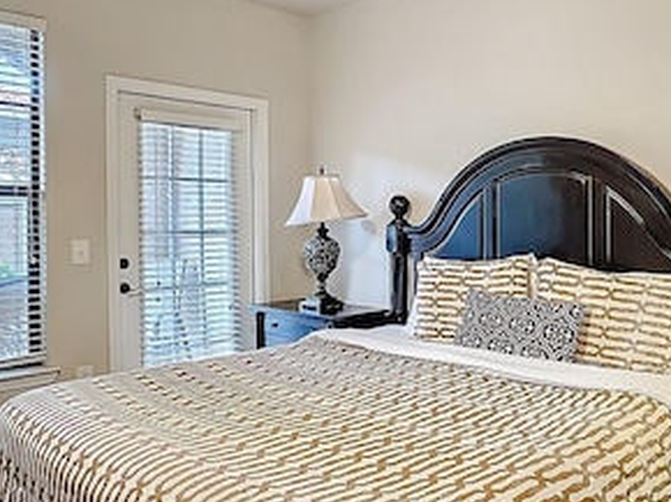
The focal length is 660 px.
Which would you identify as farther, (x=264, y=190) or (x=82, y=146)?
(x=264, y=190)

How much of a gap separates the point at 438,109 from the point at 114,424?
2563 mm

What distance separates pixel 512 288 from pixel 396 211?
3.86ft

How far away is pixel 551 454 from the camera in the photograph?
1614mm

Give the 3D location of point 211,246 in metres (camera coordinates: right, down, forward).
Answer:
(-0.75, -0.04, 4.48)

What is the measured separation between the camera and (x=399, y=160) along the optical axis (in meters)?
4.14

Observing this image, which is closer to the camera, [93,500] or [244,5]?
[93,500]

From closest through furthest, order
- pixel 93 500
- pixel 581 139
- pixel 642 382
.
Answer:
pixel 93 500, pixel 642 382, pixel 581 139

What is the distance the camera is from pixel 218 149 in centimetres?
449

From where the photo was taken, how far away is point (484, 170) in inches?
136

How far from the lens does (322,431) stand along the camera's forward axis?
1.92 metres

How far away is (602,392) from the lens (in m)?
2.11

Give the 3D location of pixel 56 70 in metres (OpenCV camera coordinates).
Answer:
(-1.44, -0.98, 3.79)

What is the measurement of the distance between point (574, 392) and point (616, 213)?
3.60ft

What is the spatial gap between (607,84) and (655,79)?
0.24 metres

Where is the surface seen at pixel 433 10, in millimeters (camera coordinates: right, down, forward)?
(607, -1455, 3856)

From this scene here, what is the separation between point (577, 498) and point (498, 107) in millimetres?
2466

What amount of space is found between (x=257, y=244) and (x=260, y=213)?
0.20 meters

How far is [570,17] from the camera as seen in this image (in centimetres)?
314

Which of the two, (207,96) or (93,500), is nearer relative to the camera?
(93,500)

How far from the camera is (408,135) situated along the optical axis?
13.3 feet

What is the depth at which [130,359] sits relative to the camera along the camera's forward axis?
13.6 feet

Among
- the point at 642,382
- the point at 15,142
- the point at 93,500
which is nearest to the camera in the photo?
the point at 93,500
